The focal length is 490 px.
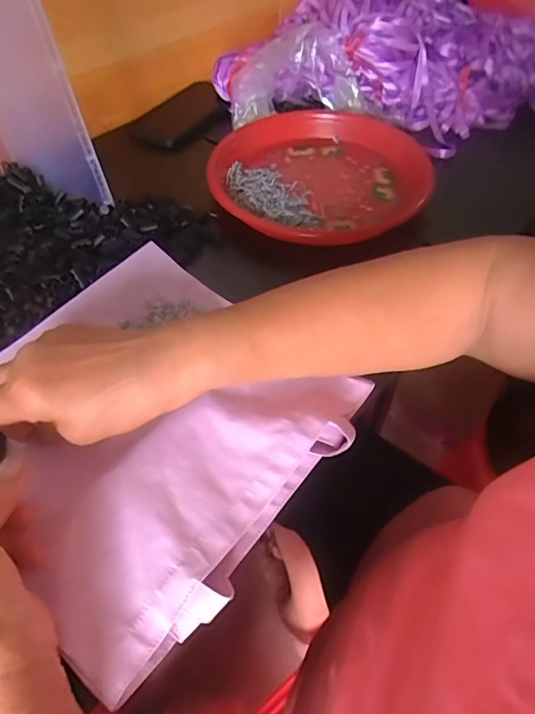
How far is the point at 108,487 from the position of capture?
31.1 centimetres

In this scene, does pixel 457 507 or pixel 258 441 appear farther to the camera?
pixel 457 507

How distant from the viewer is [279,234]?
0.482 metres

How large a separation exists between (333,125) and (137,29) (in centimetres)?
33.0

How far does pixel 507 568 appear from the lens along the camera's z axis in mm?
223

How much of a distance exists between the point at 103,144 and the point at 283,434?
0.479 meters

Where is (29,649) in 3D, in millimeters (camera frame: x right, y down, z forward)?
(-109, 133, 225)

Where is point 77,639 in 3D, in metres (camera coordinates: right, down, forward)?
(-0.101, 0.151, 0.264)

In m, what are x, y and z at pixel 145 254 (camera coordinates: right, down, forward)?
(-0.109, -0.092, 0.442)

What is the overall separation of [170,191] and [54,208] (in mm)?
171

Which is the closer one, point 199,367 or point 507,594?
point 507,594

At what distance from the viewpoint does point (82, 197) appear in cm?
50.9

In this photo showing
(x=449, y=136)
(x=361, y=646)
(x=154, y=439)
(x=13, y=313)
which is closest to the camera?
(x=361, y=646)

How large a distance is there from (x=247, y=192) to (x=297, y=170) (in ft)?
0.248

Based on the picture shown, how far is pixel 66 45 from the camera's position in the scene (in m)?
0.579

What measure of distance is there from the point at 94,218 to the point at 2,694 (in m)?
0.386

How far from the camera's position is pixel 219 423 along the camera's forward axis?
341 millimetres

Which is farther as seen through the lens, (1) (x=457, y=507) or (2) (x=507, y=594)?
(1) (x=457, y=507)

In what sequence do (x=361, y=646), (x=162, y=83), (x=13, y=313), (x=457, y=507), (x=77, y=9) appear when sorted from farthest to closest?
(x=162, y=83) → (x=77, y=9) → (x=457, y=507) → (x=13, y=313) → (x=361, y=646)

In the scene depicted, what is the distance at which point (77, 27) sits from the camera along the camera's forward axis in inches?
22.32

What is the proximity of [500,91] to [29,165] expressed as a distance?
24.38 inches

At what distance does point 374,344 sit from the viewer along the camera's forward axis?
1.064 ft

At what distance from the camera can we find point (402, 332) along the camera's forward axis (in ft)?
1.058
